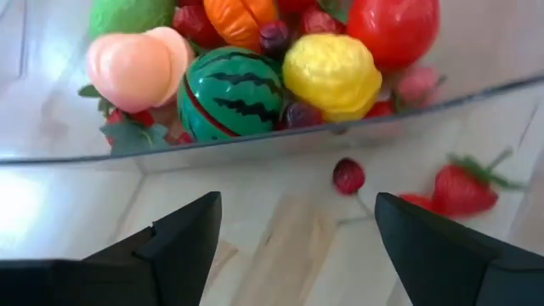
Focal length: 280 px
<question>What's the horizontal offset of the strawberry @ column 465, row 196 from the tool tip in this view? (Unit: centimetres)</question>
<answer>9.4 centimetres to the right</answer>
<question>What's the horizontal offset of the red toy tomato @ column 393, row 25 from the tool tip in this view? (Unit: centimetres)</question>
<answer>5.6 centimetres to the right</answer>
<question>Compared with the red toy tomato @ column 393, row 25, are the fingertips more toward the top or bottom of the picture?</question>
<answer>bottom</answer>
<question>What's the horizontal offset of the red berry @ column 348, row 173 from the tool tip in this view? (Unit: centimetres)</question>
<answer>3.6 centimetres to the right</answer>
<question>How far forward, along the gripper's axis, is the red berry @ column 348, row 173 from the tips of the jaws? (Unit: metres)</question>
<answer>about 0.061 metres</answer>
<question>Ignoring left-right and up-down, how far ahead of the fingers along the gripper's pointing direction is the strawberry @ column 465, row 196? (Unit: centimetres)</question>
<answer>about 3.7 centimetres</answer>
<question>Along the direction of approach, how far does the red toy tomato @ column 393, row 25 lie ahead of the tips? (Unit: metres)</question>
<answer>about 0.072 metres</answer>
